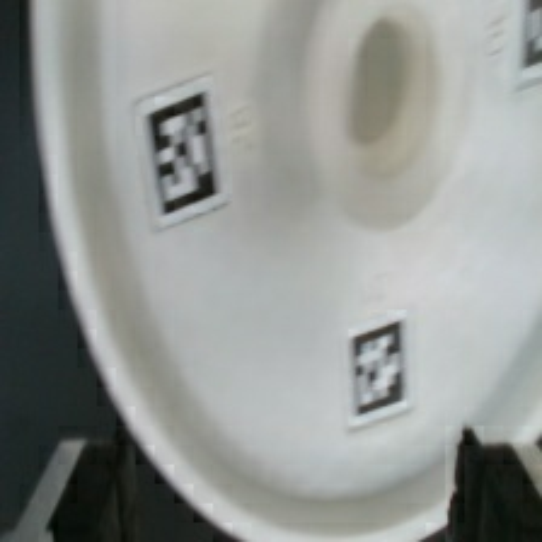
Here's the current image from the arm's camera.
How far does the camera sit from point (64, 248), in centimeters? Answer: 13.9 cm
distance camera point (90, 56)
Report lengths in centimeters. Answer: 13.2 cm
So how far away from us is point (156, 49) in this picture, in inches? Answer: 5.2 in
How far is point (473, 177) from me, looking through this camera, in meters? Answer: 0.150 m
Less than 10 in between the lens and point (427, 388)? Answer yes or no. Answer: yes
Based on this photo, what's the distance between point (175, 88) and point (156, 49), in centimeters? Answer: 0.9 cm
